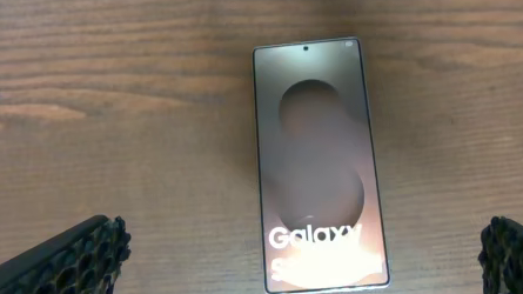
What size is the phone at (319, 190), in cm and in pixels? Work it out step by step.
Physical size ≈ 16.0 cm
Opposite edges: (306, 42), (328, 291)
Size in pixels = sqrt((328 - 306)^2 + (291 - 42)^2) = 250 px
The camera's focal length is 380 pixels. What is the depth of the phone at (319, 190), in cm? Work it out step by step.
Distance from the camera = focal length * physical size / size in pixels = 380 * 16.0 / 250 = 24.3 cm
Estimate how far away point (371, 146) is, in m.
0.251
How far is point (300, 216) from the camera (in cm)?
24.1
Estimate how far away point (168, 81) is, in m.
0.274
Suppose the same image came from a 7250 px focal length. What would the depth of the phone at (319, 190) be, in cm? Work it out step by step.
Distance from the camera = focal length * physical size / size in pixels = 7250 * 16.0 / 250 = 464.0 cm
